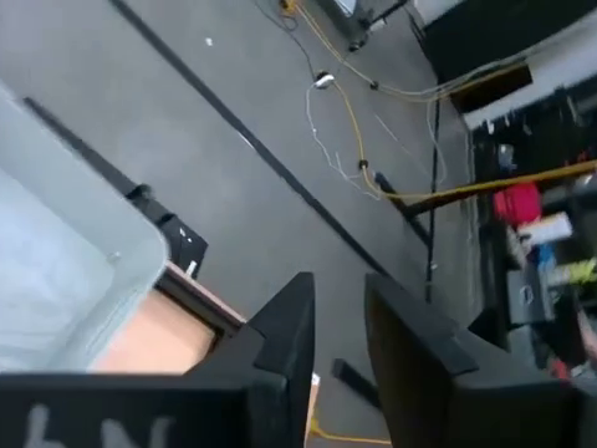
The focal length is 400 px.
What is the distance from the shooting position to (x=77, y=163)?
11.86 inches

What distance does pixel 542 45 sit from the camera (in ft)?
13.730

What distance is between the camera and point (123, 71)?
1.645 m

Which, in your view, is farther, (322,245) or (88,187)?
(322,245)

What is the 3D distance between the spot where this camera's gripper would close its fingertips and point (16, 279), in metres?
0.322

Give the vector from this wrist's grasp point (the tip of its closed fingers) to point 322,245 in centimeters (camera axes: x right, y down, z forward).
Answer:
(12.6, 10.4, 217.9)

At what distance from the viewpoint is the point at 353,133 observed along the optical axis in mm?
2942

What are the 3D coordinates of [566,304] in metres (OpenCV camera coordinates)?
(1.164, 0.348, 1.734)

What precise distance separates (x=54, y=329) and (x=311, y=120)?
237.2cm

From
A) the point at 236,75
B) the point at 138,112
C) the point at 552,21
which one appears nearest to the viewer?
the point at 138,112

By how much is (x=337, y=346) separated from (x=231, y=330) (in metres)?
1.769

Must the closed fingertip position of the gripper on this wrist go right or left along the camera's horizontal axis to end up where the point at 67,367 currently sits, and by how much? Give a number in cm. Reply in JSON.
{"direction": "left", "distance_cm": 17.9}

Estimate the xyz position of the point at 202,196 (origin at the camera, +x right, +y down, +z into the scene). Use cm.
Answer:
(-41.6, -12.1, 175.3)

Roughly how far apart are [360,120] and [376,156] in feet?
0.979

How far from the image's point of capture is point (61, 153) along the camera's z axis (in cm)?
29.9

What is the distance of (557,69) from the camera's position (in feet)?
14.453

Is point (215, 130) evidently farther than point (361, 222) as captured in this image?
No

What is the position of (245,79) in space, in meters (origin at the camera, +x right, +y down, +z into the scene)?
(-0.288, -0.788, 2.205)

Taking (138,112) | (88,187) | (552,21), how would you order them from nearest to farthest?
(88,187)
(138,112)
(552,21)

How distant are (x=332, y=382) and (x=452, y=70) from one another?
12.748 feet

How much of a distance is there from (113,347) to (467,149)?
5.326 metres

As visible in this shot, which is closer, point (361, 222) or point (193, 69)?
point (193, 69)

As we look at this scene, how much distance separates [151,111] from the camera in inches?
66.33

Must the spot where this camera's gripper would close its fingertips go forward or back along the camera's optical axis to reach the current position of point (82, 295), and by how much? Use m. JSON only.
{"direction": "forward", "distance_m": 0.247}

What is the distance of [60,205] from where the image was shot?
1.131 ft

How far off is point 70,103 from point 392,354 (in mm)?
1661

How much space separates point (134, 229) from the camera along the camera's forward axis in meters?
0.336
